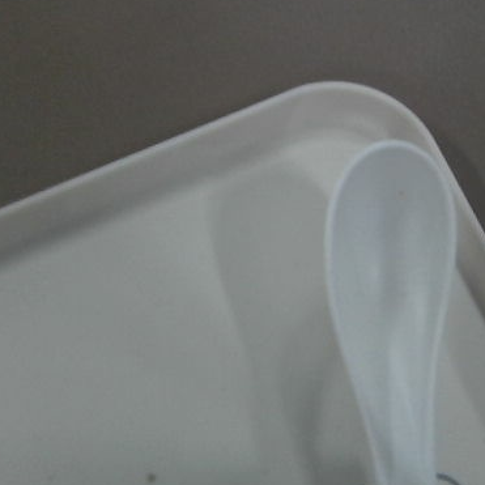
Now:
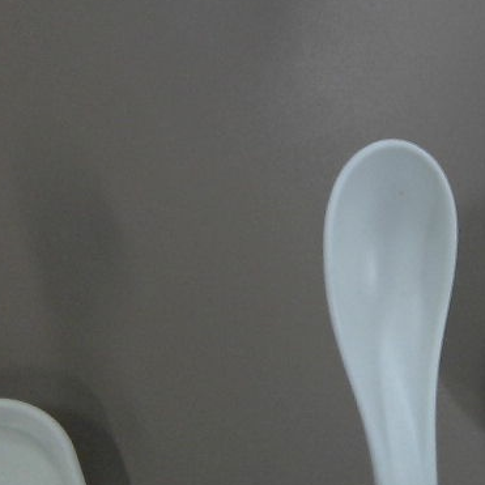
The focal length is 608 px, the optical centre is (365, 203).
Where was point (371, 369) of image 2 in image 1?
moved
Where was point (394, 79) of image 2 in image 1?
out of view
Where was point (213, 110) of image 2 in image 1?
out of view
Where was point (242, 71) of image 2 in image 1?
out of view
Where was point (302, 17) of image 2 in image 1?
out of view
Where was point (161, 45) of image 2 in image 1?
out of view
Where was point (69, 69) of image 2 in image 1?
out of view
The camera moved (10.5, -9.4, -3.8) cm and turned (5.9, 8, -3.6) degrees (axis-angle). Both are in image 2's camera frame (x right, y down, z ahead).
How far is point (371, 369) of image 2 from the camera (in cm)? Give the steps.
Match in image 1: it moved, so can't triangulate
Estimated depth ≈ 16.0 cm
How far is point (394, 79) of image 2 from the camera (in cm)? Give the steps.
Match in image 1: out of view, so can't triangulate
Estimated depth ≈ 34.6 cm
